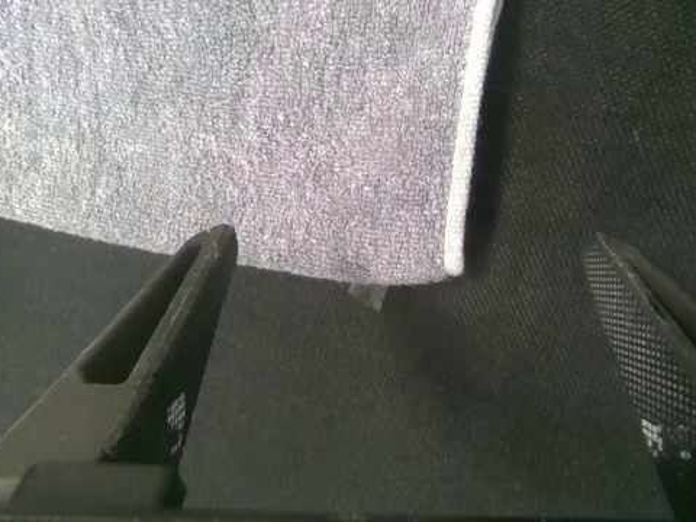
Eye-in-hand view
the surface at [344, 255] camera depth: 16.8 cm.
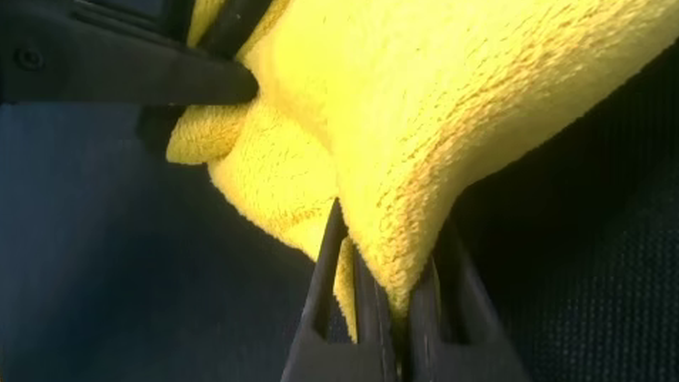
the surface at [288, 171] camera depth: 13.1 cm.
